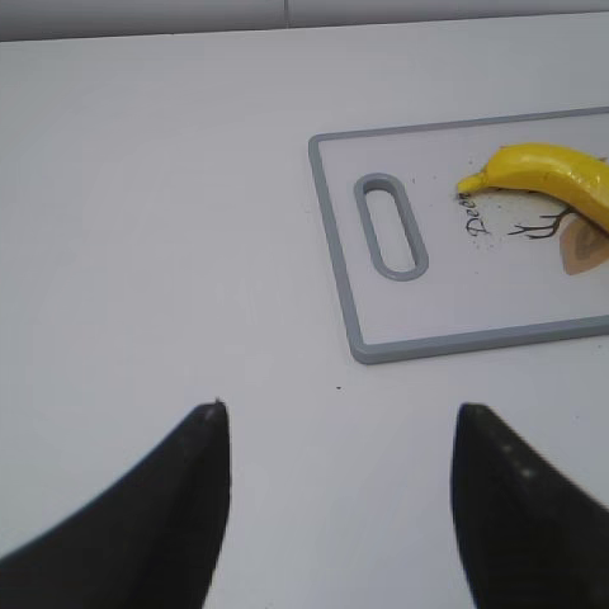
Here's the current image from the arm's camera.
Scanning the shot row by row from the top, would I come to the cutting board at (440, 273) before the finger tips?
Yes.
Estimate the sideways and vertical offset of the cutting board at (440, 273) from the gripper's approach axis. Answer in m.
Right 0.074 m, then down 0.072 m.
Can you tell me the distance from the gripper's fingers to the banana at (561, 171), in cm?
39.8 cm.
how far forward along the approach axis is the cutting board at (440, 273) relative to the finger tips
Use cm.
31.1 cm.
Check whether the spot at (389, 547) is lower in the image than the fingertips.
Yes.
